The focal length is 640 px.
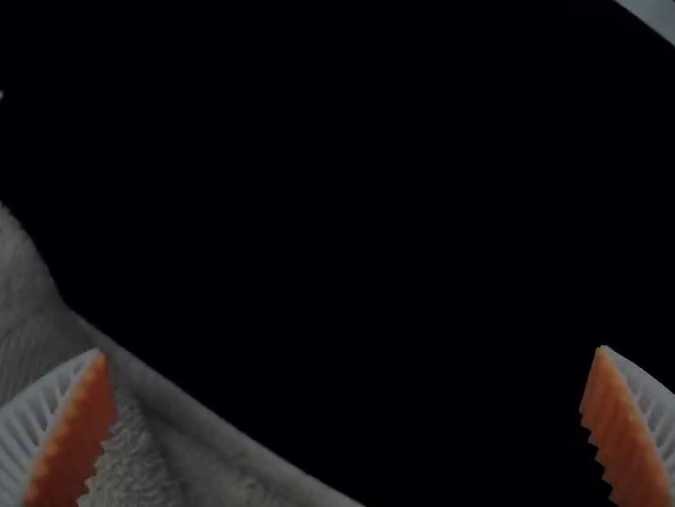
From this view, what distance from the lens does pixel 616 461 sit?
0.099 meters

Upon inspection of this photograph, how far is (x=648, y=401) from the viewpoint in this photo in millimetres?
97

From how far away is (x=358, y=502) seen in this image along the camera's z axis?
0.204m

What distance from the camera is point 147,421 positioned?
7.94 inches

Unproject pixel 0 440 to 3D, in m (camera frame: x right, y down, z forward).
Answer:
(-0.054, 0.030, 0.085)

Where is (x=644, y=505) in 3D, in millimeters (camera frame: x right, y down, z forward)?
(50, 41, 85)

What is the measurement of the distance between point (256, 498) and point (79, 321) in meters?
0.088

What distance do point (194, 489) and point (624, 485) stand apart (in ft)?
0.467

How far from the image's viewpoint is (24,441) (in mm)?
86

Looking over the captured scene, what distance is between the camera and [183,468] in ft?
0.641

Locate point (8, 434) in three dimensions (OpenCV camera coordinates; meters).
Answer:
(-0.053, 0.029, 0.086)

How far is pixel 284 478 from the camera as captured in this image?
202 millimetres

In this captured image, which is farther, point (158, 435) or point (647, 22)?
point (647, 22)

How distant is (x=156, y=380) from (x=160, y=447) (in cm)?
2.5

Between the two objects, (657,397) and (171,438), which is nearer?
(657,397)

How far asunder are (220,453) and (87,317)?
71mm

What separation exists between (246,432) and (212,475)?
0.021 m

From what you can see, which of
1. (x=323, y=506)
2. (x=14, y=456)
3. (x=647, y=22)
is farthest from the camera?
(x=647, y=22)

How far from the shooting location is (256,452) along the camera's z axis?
20.5 cm

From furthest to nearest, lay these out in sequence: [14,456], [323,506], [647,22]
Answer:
1. [647,22]
2. [323,506]
3. [14,456]

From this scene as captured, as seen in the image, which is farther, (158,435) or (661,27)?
(661,27)

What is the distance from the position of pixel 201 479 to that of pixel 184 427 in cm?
1.9

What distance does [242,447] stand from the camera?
0.672 ft
